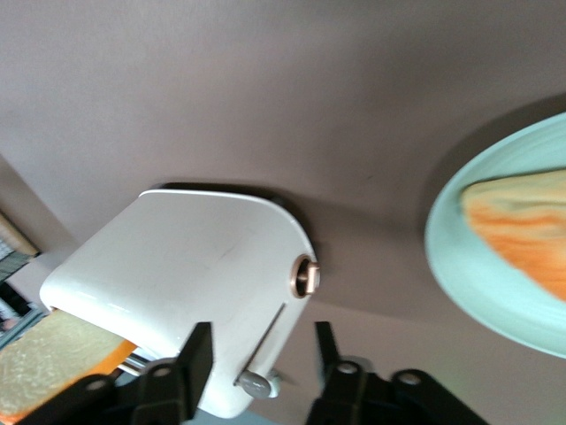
In this image, the depth of the surface at (395, 49) is roughly 20 centimetres.
The distance between the lens and the surface at (76, 312) is 27 centimetres.
Between the surface at (294, 252) and the surface at (65, 94), the one that lies farther from the camera is the surface at (65, 94).
The surface at (163, 411) and the surface at (280, 131) sit about 23 centimetres from each other.
